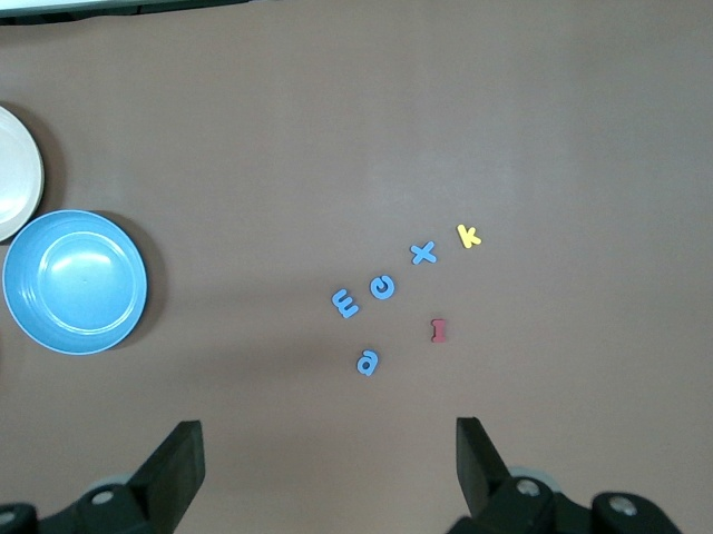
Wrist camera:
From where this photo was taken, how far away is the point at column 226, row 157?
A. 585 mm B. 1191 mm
A
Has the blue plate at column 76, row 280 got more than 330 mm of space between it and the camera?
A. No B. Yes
B
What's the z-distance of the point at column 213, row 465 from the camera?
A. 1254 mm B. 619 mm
B
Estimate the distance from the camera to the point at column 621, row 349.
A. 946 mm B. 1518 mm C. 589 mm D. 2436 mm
C
